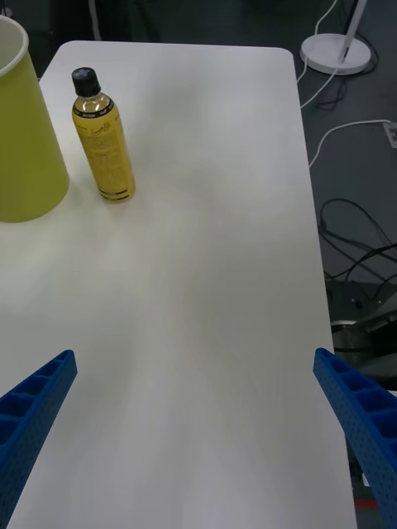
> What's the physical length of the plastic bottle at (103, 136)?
The span of the plastic bottle at (103, 136) along its longest direction is 20 cm.
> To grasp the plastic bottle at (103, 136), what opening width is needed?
The true width of the plastic bottle at (103, 136) is 6 cm.
